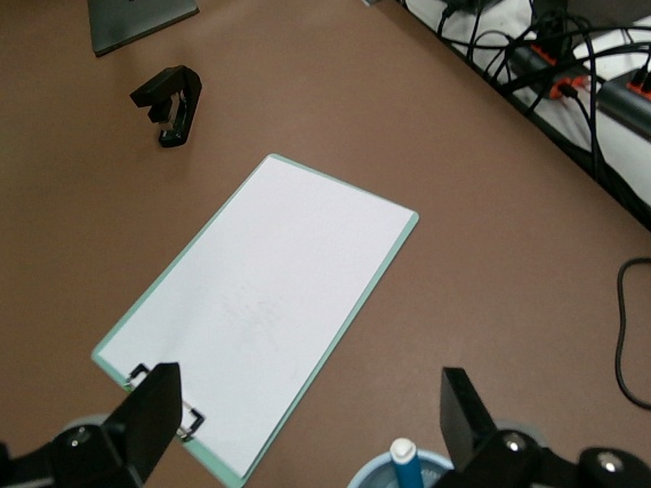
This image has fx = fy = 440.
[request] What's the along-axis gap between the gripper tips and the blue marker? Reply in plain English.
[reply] Around 7 cm to go.
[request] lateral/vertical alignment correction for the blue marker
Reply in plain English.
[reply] Adjust 4 cm right and 8 cm down.
